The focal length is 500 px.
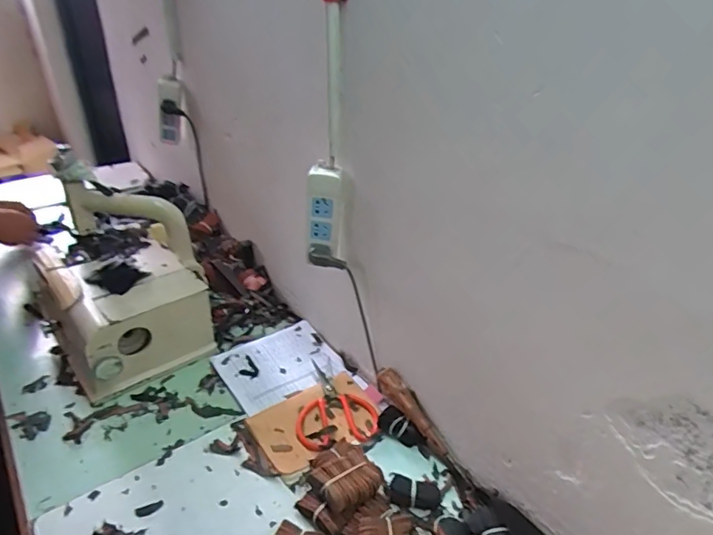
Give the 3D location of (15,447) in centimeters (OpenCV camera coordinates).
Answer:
(-52.9, 28.0, 76.4)

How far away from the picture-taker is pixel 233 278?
3.613 feet

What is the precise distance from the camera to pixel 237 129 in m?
1.002

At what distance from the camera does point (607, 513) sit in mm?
559

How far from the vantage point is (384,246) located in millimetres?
808

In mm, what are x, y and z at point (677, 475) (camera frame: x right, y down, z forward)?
(308, 200, 476)

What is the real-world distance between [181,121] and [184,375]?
23.19 inches

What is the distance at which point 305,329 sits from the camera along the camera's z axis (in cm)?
100.9

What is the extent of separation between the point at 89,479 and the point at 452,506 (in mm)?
535

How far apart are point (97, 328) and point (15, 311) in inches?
13.71

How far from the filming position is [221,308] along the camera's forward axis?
40.92 inches

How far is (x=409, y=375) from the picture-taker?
0.799 metres

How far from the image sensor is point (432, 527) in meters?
0.681

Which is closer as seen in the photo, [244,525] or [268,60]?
[244,525]

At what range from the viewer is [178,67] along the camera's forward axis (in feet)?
3.492

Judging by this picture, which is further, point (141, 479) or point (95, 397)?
point (95, 397)

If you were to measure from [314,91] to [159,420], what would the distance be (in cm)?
77.4

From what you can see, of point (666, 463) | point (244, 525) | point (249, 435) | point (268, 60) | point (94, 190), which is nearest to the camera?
point (666, 463)

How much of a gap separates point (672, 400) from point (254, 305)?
785 millimetres

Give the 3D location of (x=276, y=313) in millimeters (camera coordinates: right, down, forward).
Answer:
(-172, 98, 1060)

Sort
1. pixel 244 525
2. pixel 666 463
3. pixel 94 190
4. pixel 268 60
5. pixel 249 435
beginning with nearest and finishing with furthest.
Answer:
1. pixel 666 463
2. pixel 244 525
3. pixel 249 435
4. pixel 94 190
5. pixel 268 60

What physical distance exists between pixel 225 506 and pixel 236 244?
0.619 m

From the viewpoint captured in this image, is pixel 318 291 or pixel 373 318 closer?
pixel 373 318
